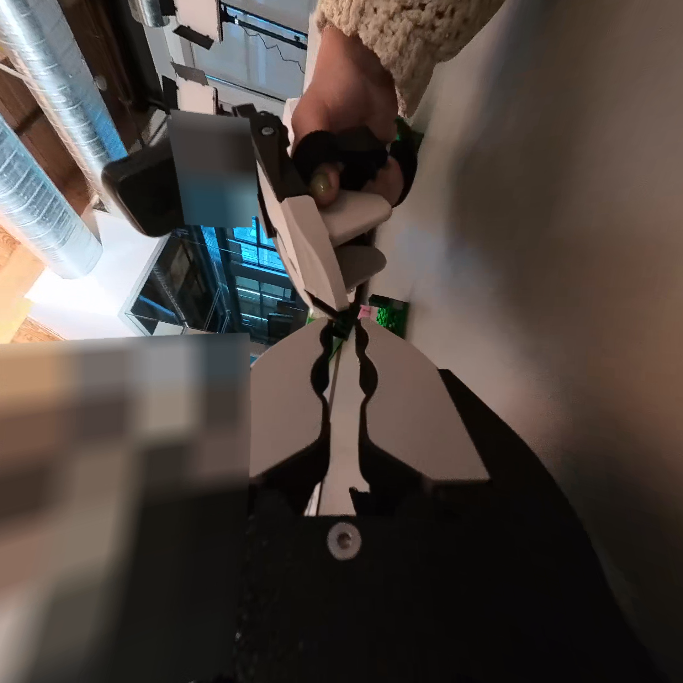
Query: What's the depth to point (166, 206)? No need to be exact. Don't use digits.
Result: seven inches
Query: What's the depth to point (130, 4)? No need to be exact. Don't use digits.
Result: one hundred one inches
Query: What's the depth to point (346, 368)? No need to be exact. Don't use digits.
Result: eighteen inches
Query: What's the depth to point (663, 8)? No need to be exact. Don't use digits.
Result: four inches
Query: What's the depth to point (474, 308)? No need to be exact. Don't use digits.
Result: six inches
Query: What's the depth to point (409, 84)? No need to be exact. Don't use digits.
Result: seven inches
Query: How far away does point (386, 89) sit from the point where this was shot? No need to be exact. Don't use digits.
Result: seven inches
